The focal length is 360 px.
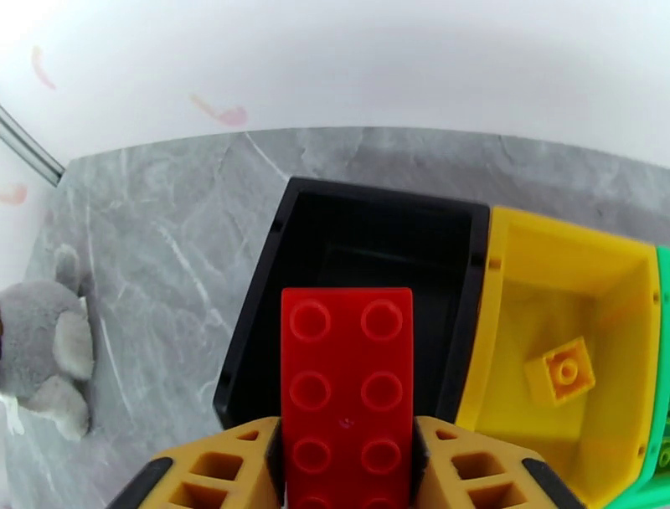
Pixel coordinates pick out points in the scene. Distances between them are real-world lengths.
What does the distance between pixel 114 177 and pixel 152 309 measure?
0.212 metres

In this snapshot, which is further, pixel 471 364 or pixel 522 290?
pixel 522 290

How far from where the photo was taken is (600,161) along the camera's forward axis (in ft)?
0.851

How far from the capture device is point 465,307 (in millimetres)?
162

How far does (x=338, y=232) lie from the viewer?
0.807 ft

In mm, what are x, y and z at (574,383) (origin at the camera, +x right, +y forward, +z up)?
(139, 167, -76)

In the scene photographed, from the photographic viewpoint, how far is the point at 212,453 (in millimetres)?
68

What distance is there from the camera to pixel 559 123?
0.838 ft

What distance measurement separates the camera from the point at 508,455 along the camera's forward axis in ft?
0.211

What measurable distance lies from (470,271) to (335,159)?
0.183m

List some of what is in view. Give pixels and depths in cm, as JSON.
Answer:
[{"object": "yellow brick", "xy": [559, 371], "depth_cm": 17.1}, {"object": "black bin", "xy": [377, 194], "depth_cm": 19.6}, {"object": "yellow bin", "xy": [578, 230], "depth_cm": 16.6}]

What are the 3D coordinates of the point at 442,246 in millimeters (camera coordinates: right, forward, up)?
(62, 217, 7)

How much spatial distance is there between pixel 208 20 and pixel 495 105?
251 millimetres

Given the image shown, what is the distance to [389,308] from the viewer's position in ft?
0.267

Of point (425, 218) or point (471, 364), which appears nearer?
point (471, 364)

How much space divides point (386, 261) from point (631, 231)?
228mm

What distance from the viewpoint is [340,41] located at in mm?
234
